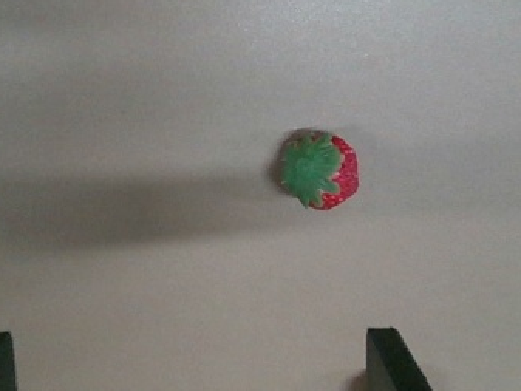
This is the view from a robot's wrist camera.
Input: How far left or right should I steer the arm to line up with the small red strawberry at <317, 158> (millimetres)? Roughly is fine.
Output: right by 46 mm
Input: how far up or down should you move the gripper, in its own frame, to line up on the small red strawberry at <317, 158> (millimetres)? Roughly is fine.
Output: up by 36 mm
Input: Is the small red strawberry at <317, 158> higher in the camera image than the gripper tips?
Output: yes
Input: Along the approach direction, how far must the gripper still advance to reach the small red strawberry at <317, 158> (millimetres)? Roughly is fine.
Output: approximately 82 mm
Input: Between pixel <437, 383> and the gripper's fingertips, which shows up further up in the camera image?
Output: the gripper's fingertips
